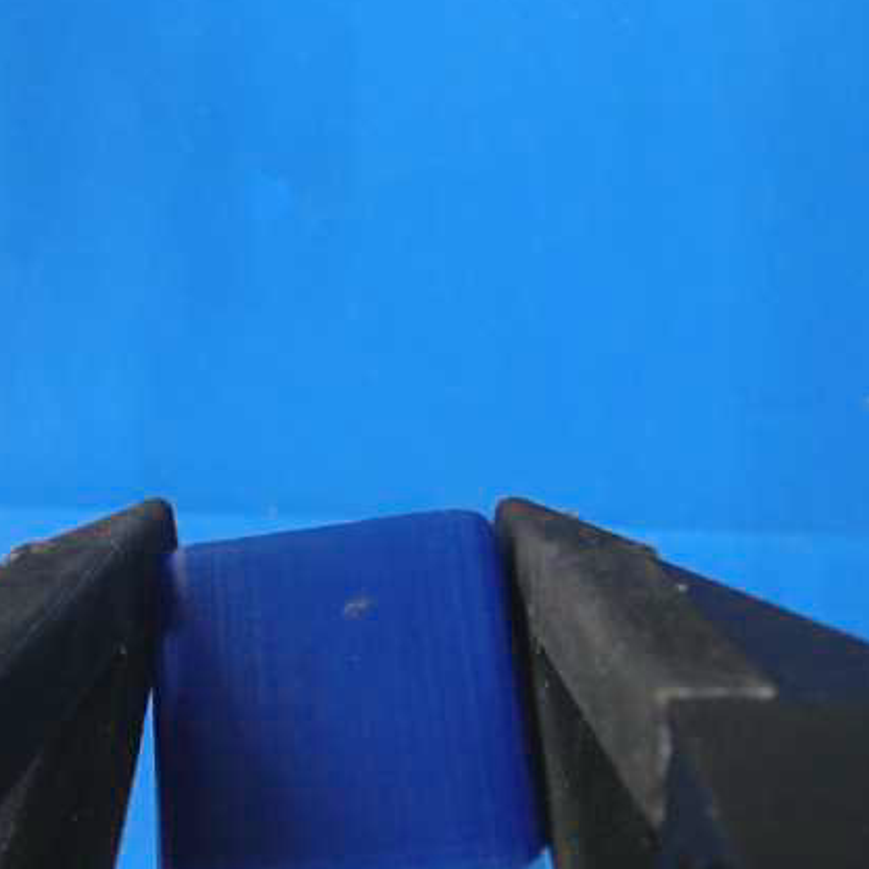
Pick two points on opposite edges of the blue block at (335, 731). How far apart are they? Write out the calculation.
True span ≈ 3.4 cm
Edges: (157, 756), (521, 707)
Span in the image = √((521 - 157)² + (756 - 707)²) = 367 px
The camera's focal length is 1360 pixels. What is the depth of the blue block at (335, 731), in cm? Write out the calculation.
Depth = focal length · true span / span in the image = 1360 · 3.4 / 367 = 12.6 cm
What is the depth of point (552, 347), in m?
0.38
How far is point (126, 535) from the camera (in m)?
0.14
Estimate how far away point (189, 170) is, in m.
0.38
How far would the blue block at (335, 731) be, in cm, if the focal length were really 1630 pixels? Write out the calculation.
Depth = focal length · true span / span in the image = 1630 · 3.4 / 367 = 15.1 cm
